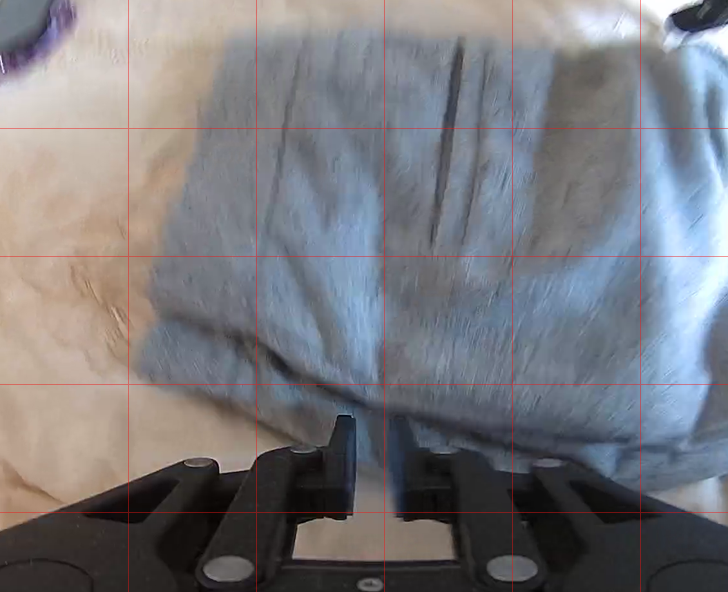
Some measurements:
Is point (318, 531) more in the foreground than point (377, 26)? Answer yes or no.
Yes
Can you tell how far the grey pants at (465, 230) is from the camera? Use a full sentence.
The distance between the lens and the grey pants at (465, 230) is 16.9 cm.
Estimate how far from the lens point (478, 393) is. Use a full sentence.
In camera coordinates, point (478, 393) has a depth of 15.3 cm.
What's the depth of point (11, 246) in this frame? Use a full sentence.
In camera coordinates, point (11, 246) has a depth of 19.6 cm.
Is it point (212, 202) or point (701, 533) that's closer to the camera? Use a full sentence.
Comparing point (212, 202) and point (701, 533), the smaller distance from the camera belongs to point (701, 533).
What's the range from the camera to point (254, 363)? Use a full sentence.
The z-distance from the camera to point (254, 363) is 16.9 cm.
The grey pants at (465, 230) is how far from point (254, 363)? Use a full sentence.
A straight line from point (254, 363) to the grey pants at (465, 230) would be 9.0 cm long.
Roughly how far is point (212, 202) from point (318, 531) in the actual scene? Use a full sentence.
The real-world distance between point (212, 202) and point (318, 531) is approximately 13.7 cm.
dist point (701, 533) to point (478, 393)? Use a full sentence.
Between point (701, 533) and point (478, 393), the distance is 9.8 cm.
